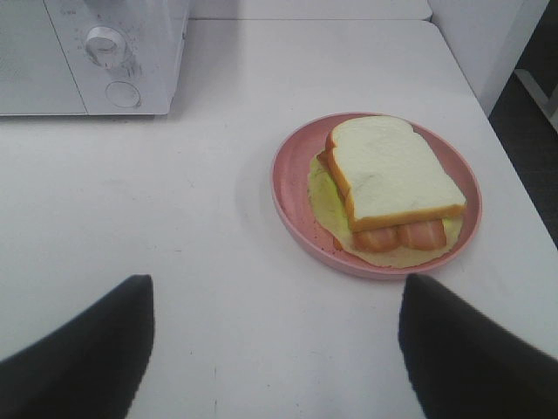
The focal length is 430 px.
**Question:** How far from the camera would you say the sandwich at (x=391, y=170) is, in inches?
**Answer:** Maybe 16.3 inches.

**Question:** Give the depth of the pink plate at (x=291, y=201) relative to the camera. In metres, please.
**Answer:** The pink plate at (x=291, y=201) sits about 0.435 metres away.

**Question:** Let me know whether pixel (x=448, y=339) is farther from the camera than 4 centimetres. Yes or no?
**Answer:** Yes

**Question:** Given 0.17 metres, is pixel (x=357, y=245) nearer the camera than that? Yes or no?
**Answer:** No

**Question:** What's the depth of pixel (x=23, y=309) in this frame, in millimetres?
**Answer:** Looks like 369 millimetres.

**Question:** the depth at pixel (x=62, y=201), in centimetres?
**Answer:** Estimated at 44.4 centimetres.

